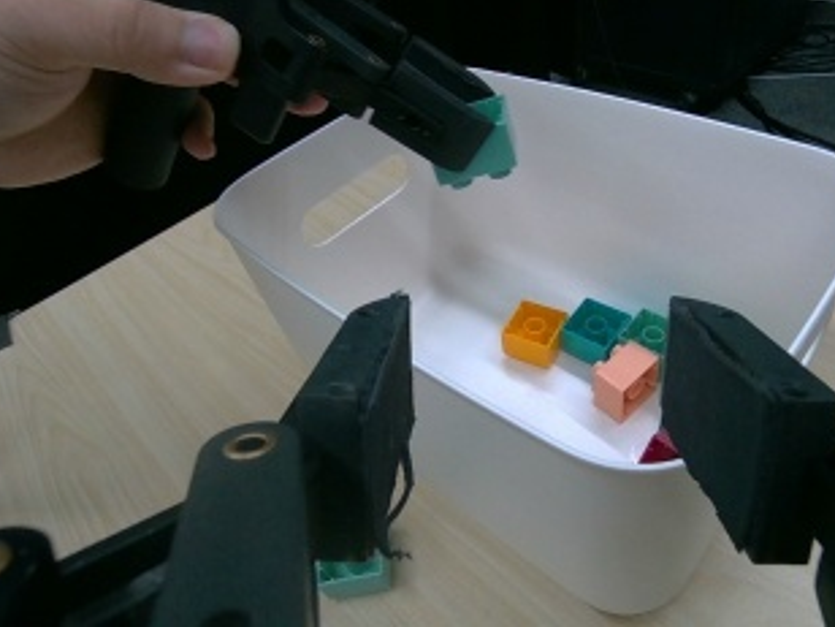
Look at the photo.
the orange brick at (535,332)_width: 3.4 cm
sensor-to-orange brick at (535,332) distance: 36.1 cm
